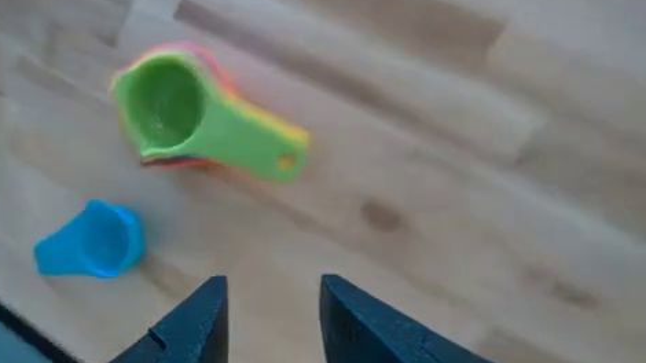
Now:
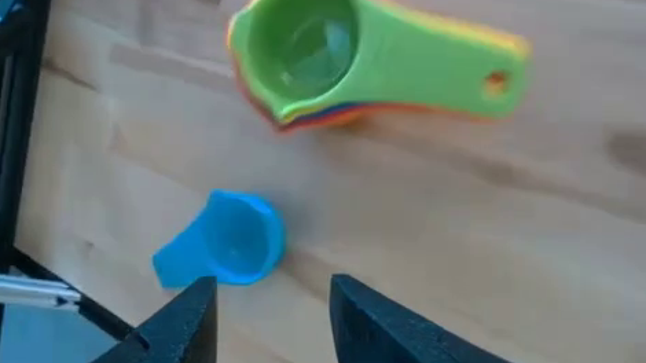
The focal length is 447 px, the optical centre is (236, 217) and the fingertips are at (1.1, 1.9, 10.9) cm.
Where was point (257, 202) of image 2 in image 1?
[125, 214]
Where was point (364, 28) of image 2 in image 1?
[205, 108]
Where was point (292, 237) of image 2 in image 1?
[149, 244]
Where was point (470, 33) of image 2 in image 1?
[273, 125]
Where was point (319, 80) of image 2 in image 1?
[175, 134]
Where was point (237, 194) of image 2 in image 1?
[109, 205]
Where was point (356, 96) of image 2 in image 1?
[195, 153]
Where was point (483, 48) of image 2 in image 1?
[277, 138]
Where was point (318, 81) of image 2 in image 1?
[174, 135]
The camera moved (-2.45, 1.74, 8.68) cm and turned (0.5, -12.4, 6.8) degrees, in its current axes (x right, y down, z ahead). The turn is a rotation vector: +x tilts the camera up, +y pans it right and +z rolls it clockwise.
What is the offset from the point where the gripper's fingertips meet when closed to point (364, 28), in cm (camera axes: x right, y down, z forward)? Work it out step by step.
Match in image 1: (205, 108)
Lens distortion: small
With the camera's turn undone = (205, 108) rotated by (-0.5, 12.4, -6.8) degrees = (289, 110)
Parallax in y = 110 - 28 = 82 px
Pixels from centre = 110 - 217 = -107 px
Depth = (focal length * move down - pixels from centre * move ahead) / parallax = (447 * 1.74 - (-107) * 8.68) / 82 = (777.78 - (-928.76)) / 82 = 1706.54 / 82 = 20.8 cm
Right of the camera = (x - centre x) * depth / focal length = (364 - 236) * 20.8 / 447 = 6.0 cm
Down from the camera = (y - centre y) * depth / focal length = (28 - 217) * 20.8 / 447 = -8.8 cm
Offset = (right, down, depth) - fingertips = (6.0, -8.8, 20.8) - (1.1, 1.9, 10.9) = (4.9, -10.7, 9.9) cm
Between the fingers? no
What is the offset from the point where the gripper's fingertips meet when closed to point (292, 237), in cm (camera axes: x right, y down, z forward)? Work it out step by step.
Match in image 1: (149, 244)
Lens distortion: small
With the camera's turn undone = (149, 244) rotated by (-0.5, 12.4, -6.8) degrees = (251, 252)
Parallax in x = 251 - 292 = -41 px
Pixels from centre = 251 - 236 = 15 px
Depth = (focal length * move right - pixels from centre * move ahead) / parallax = (447 * (-2.45) - 15 * 8.68) / (-41) = (-1095.15 - 130.2) / (-41) = -1225.35 / (-41) = 29.9 cm
Right of the camera = (x - centre x) * depth / focal length = (292 - 236) * 29.9 / 447 = 3.7 cm
Down from the camera = (y - centre y) * depth / focal length = (237 - 217) * 29.9 / 447 = 1.3 cm
Offset = (right, down, depth) - fingertips = (3.7, 1.3, 29.9) - (1.1, 1.9, 10.9) = (2.6, -0.6, 19.0) cm
Between the fingers? no
